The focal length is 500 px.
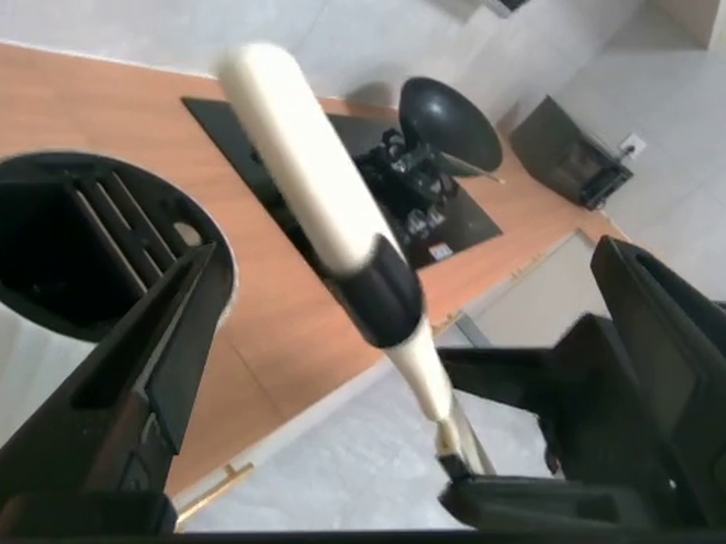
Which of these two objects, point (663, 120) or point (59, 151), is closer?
point (59, 151)

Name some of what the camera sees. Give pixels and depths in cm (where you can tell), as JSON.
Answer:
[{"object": "dark pan", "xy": [445, 129], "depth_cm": 122.7}, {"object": "spatula handle", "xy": [303, 182]}]

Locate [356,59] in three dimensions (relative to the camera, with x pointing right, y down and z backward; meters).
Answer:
(-0.014, -0.463, -1.076)

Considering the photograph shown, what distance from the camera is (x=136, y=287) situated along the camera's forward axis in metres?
0.24

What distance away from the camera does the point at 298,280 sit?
25.48 inches

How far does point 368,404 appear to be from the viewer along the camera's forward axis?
175.5cm

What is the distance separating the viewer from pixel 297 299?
2.043 ft

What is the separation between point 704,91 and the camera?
1688mm

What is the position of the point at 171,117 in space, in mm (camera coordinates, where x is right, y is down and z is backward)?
(-271, -220, -708)

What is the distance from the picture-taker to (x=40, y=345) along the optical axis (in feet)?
0.68

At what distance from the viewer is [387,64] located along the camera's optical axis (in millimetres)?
1168

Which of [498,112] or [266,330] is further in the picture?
[498,112]

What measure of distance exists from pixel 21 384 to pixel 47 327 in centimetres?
4.2

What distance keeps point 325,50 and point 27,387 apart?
920mm

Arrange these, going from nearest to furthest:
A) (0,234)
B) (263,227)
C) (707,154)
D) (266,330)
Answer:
(0,234)
(266,330)
(263,227)
(707,154)

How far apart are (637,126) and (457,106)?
3.478ft

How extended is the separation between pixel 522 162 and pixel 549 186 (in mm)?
139

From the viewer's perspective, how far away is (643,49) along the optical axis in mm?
1703
